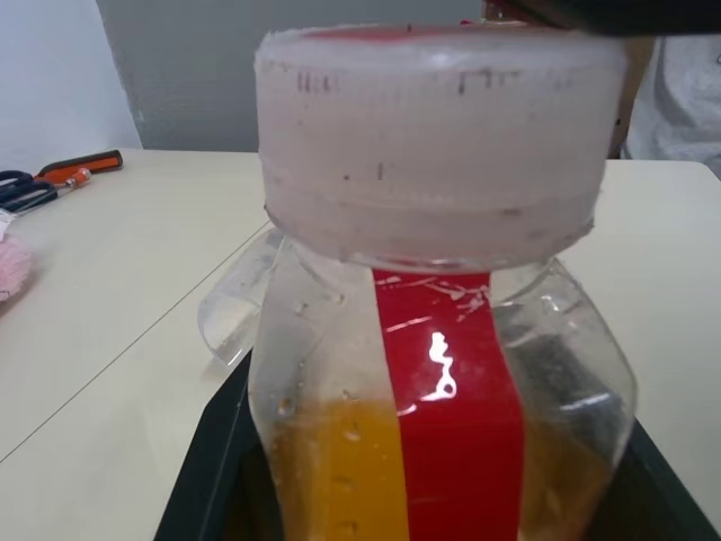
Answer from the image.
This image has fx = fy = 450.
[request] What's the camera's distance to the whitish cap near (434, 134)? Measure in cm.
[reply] 5.9
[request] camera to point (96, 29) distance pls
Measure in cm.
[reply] 64.4
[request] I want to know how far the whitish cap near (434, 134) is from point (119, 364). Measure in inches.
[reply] 9.8
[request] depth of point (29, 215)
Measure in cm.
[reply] 45.7
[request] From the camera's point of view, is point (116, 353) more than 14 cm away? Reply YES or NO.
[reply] YES
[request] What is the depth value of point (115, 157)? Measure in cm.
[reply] 58.1
